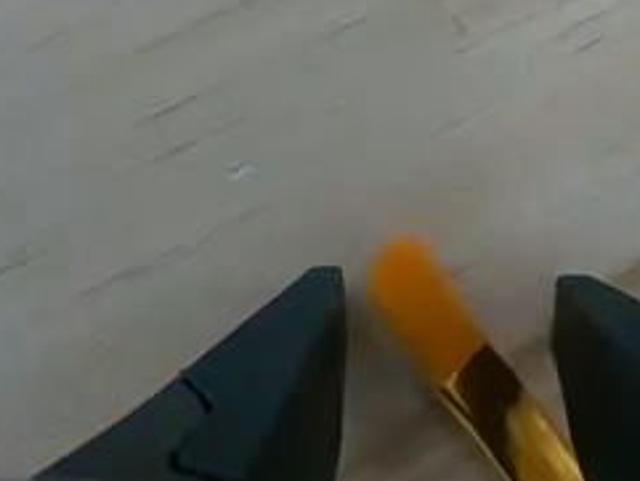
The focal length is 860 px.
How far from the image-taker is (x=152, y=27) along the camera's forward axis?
10.8 cm

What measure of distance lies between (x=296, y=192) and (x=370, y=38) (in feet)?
0.071

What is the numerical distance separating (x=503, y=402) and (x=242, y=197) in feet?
0.134

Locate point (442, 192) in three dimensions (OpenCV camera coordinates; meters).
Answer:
(0.015, -0.006, 0.107)

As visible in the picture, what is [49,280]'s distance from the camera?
110 millimetres

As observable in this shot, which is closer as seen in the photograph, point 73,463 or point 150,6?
point 73,463

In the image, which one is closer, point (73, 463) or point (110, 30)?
point (73, 463)

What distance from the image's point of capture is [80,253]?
0.360 feet

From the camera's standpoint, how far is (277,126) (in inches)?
4.25

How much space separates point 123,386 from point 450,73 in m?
0.056

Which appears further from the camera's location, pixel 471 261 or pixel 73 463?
pixel 471 261

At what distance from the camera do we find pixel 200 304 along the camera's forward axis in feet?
0.358

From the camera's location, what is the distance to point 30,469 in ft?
0.364

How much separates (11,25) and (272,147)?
3.6 cm

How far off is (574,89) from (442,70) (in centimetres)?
1.7

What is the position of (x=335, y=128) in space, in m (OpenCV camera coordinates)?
(0.002, -0.014, 0.108)

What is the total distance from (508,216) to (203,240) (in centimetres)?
3.8

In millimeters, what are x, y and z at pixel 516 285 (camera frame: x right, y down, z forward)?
(25, 6, 107)

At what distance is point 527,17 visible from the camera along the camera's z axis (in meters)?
0.106

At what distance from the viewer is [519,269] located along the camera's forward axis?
10.7 cm

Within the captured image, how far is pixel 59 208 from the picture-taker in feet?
0.359
